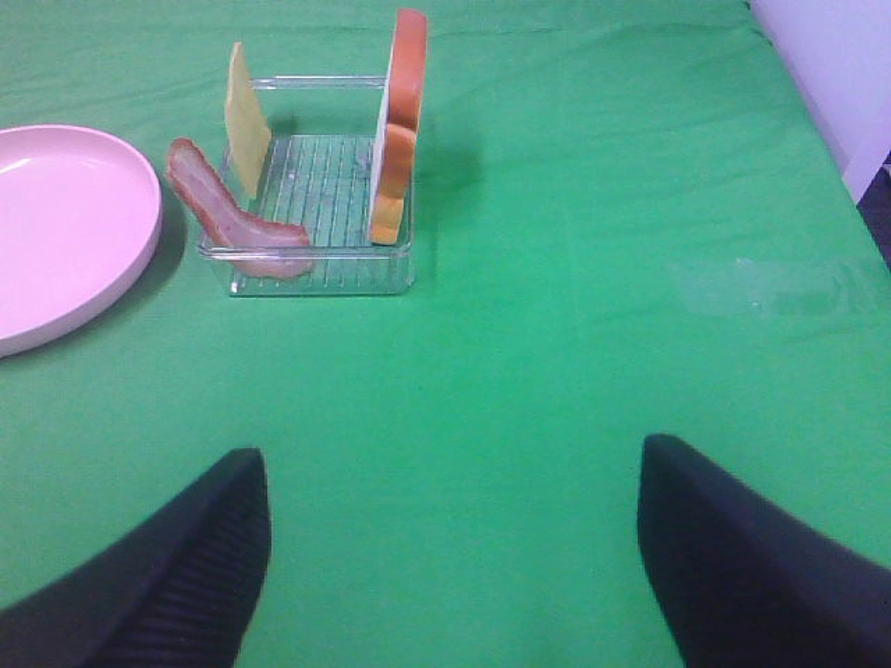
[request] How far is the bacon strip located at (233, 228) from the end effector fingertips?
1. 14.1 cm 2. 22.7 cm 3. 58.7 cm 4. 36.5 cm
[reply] 4
